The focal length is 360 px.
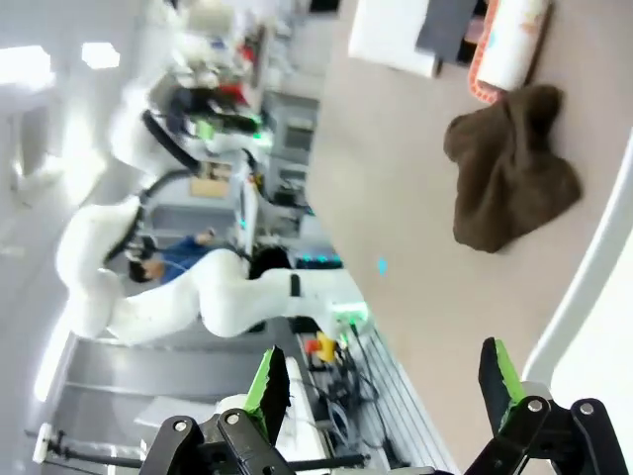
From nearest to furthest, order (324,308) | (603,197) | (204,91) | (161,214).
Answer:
(603,197), (204,91), (324,308), (161,214)

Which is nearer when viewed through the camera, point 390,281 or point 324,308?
point 390,281

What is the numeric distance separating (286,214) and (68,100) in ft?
8.037

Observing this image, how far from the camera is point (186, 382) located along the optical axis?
3.293m

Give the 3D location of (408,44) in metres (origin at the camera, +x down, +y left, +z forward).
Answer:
(-0.250, -0.120, 0.383)

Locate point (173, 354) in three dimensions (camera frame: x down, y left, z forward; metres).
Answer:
(1.121, 1.452, 3.518)

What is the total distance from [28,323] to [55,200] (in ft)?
3.845

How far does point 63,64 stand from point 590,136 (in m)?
3.591

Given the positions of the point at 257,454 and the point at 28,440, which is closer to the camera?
the point at 257,454

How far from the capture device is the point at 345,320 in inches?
32.37

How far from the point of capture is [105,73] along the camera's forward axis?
136.45 inches

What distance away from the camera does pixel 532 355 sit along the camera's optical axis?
0.731 ft

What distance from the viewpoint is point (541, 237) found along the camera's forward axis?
0.838 ft

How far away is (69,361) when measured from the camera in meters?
2.970

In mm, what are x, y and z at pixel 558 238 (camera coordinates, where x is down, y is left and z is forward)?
(-7, -194, 238)

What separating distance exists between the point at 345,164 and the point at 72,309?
63.5 centimetres

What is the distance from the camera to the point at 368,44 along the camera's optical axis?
0.395m

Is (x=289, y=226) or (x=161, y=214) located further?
(x=161, y=214)

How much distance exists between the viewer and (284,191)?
7.311 feet

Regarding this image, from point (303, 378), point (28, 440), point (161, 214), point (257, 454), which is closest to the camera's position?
point (257, 454)

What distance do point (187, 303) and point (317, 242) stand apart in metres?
1.785

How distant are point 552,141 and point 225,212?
18.991ft

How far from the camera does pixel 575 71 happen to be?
0.684ft
